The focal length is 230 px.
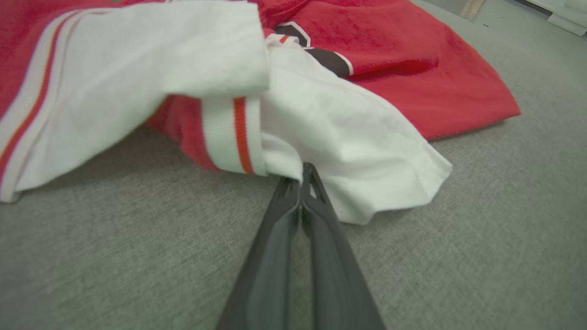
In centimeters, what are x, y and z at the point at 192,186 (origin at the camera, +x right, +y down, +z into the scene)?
(-4.5, 1.3, 10.0)

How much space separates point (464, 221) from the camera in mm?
114

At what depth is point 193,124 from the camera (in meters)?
0.080

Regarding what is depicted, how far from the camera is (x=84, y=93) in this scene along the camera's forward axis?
0.082 meters

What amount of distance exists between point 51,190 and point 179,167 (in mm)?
52

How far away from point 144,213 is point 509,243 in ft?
0.583

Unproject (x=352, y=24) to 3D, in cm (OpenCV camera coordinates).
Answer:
(4.4, -9.8, 16.3)

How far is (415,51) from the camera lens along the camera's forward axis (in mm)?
169

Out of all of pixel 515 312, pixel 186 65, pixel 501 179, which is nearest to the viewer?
pixel 186 65

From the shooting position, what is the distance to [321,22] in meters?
0.167

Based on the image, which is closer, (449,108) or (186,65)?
(186,65)

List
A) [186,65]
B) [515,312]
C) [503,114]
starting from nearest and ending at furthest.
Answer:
1. [186,65]
2. [515,312]
3. [503,114]

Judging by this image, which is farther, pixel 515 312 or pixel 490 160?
pixel 490 160

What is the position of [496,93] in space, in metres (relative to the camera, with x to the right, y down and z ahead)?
(0.162, -0.051, 0.171)

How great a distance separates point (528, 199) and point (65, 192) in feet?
0.814

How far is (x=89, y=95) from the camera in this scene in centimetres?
8.1

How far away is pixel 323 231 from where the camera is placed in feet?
0.227

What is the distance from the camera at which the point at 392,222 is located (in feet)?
0.349

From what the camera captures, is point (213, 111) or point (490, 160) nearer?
point (213, 111)

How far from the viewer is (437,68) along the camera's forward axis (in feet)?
0.595

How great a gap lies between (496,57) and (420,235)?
1.019 ft

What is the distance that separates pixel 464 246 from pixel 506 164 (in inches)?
3.31

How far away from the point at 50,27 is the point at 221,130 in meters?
0.105
